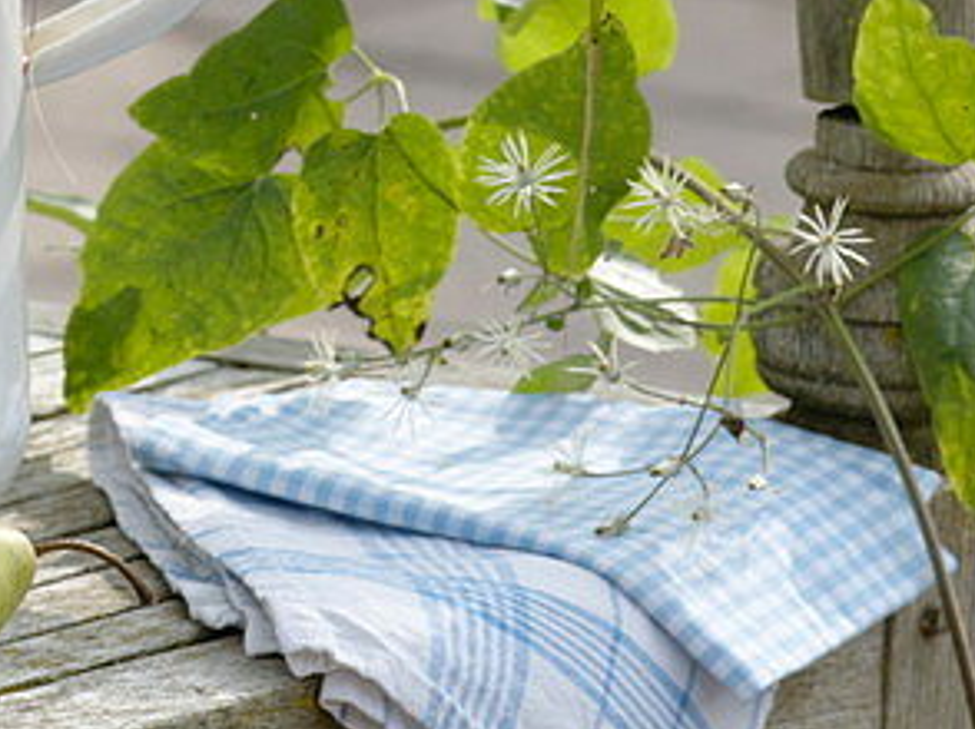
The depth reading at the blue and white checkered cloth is 1.96 m.
